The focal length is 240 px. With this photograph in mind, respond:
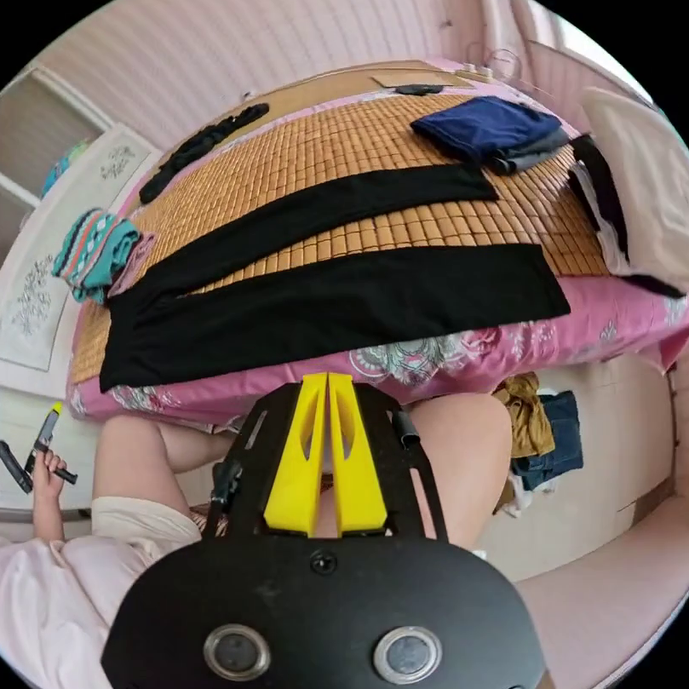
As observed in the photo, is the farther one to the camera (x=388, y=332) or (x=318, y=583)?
(x=388, y=332)

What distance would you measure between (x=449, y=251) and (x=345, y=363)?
223 mm

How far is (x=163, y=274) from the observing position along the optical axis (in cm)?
49.3

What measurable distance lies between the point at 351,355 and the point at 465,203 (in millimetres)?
332

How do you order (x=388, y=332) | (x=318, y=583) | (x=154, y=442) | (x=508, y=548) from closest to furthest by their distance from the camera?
(x=318, y=583) → (x=388, y=332) → (x=154, y=442) → (x=508, y=548)

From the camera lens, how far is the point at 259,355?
0.346 metres

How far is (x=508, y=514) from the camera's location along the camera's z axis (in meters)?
0.560

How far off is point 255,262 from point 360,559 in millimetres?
472

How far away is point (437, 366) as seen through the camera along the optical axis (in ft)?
1.044

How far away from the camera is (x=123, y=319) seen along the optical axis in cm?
50.7

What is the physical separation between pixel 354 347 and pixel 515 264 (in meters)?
0.268

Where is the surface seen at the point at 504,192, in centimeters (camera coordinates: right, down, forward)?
(30.2, -29.0, 34.5)

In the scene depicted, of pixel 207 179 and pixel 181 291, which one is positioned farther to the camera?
pixel 207 179

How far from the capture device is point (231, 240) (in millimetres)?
463

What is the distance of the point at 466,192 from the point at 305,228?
0.293 metres

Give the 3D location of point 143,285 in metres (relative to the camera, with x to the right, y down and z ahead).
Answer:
(-0.560, -0.186, 0.518)

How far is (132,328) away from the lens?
1.555 feet

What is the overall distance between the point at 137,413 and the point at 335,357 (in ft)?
1.823

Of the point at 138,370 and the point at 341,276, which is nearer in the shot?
the point at 341,276

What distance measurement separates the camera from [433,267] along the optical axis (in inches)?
12.53

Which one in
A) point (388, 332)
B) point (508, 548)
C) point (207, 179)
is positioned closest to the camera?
point (388, 332)

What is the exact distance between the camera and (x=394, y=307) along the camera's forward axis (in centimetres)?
31.5

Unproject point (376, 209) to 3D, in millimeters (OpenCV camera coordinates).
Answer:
(58, -232, 376)
